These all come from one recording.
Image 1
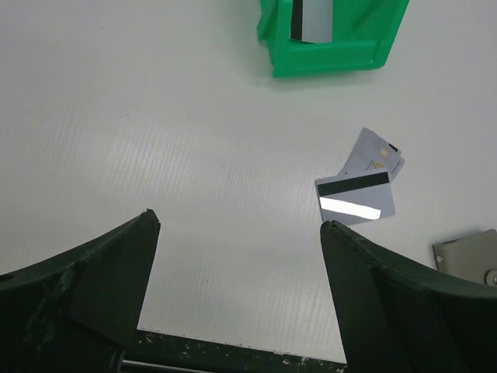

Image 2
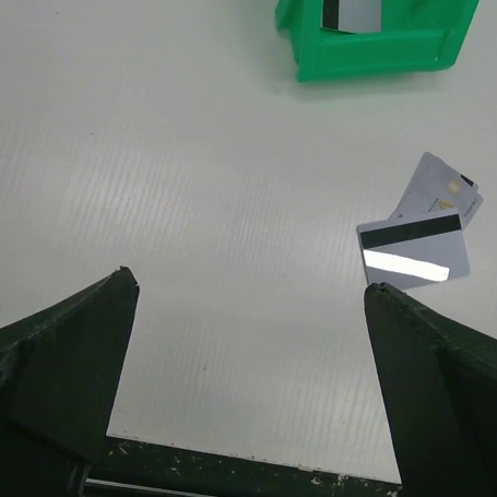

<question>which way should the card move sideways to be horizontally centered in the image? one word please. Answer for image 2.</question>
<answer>left</answer>
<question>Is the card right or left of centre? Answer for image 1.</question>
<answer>right</answer>
